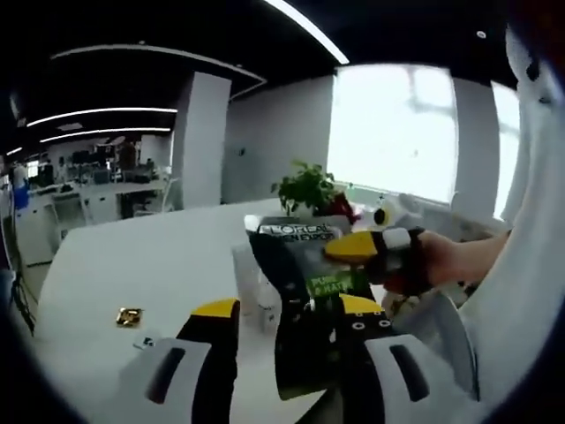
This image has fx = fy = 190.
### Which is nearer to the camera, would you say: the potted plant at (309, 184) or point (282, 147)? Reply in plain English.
The potted plant at (309, 184) is nearer.

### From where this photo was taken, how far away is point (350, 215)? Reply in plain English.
Around 1.06 meters.

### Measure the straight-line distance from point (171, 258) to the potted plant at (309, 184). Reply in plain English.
0.78 meters or so.

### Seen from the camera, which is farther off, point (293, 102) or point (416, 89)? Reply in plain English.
It would be point (293, 102).

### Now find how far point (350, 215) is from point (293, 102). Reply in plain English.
My estimate is 2.44 meters.

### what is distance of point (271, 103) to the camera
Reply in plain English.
Point (271, 103) sits about 2.92 meters away.

